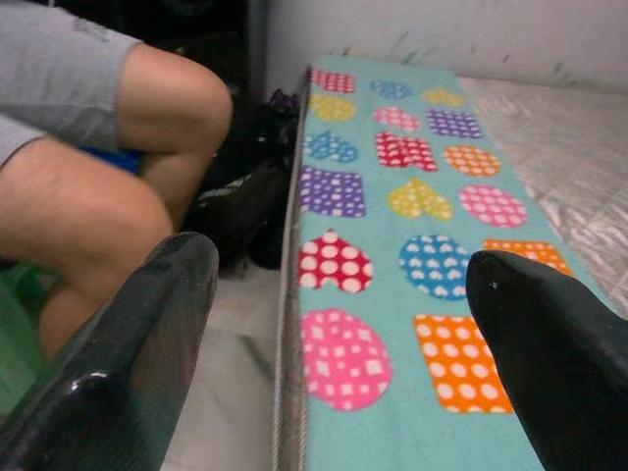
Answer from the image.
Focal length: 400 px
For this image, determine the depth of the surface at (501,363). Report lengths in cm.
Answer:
Depth: 8.7 cm.
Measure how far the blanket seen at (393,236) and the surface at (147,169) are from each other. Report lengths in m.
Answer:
About 0.438 m apart.
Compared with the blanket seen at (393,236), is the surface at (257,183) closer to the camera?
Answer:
no
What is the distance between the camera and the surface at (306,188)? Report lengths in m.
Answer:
It's about 0.745 m away.
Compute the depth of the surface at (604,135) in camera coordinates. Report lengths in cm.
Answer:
Close to 108.4 cm.
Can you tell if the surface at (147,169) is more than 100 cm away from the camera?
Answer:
no
